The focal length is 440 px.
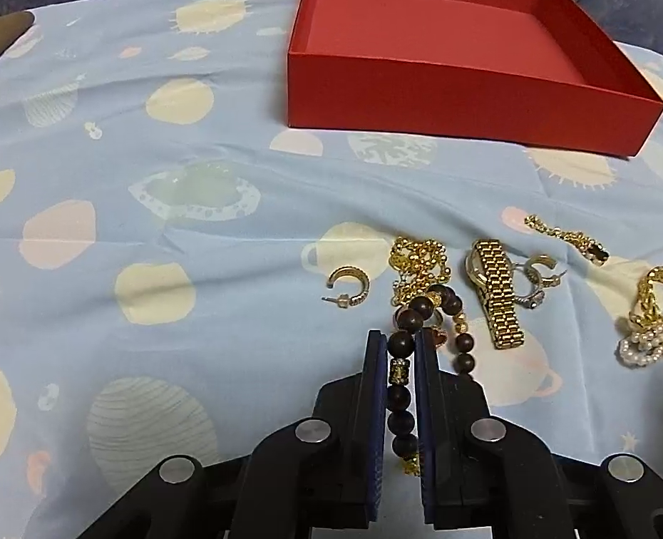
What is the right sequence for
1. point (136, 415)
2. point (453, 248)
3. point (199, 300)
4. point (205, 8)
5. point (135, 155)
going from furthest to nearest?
point (205, 8) → point (135, 155) → point (453, 248) → point (199, 300) → point (136, 415)

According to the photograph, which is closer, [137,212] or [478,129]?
[137,212]

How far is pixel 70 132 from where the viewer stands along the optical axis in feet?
0.78

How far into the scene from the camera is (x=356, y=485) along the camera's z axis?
6.7 centimetres

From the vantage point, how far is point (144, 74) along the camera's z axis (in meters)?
0.27

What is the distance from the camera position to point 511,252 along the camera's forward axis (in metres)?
0.20

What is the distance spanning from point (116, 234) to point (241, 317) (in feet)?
0.26

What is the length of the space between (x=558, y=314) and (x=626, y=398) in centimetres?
5.2

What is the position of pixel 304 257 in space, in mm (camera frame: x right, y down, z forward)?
(-12, -5, 193)

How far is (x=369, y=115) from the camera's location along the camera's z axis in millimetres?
238

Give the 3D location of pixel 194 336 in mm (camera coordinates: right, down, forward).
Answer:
(-56, 27, 172)

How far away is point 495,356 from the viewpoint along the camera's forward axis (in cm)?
17.2

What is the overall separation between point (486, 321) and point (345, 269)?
0.214ft

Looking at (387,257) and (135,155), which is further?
(135,155)

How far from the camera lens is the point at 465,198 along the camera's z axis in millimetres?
215

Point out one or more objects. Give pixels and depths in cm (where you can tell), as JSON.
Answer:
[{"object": "dark bead bracelet", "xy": [401, 374]}, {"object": "spotted blue tablecloth", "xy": [82, 257], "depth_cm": 18.9}, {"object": "red box", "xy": [474, 114], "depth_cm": 23.4}, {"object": "hoop earring", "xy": [346, 285]}, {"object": "gold chain", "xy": [417, 257]}, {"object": "gold watch", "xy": [495, 292], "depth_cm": 18.1}]

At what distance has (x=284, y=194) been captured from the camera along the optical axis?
205 millimetres

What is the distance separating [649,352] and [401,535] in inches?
5.59
